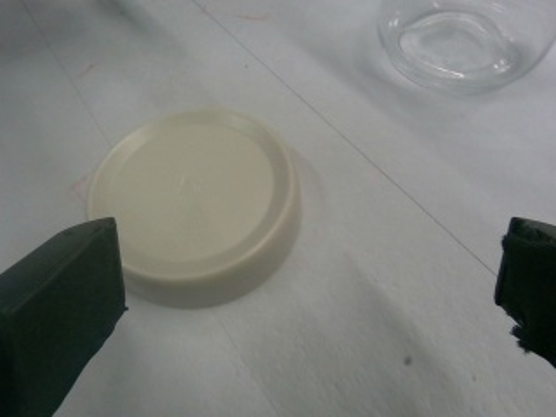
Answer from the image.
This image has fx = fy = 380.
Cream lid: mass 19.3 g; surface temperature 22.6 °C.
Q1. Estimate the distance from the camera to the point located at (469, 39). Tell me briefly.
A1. Approximately 21.4 cm.

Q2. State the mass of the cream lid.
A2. 19.3 g

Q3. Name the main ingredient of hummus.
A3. Chickpeas

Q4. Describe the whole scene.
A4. A robot's or hand-held gripper's dark fingers reach in from the left and right over a white surface marked with thin lines and a few specks. A round cream lid rests on the surface left of centre. Part of a clear, see-through container is visible at the top right.

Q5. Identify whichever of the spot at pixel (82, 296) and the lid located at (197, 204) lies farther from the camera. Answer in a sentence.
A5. The lid located at (197, 204), it's more distant.

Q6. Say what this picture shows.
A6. A round cream lid lies on a white surface between two dark gripper fingers, with a clear container behind it.

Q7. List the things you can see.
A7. A round cream lid, part of a clear container, two dark gripper fingers and a white surface with thin lines.

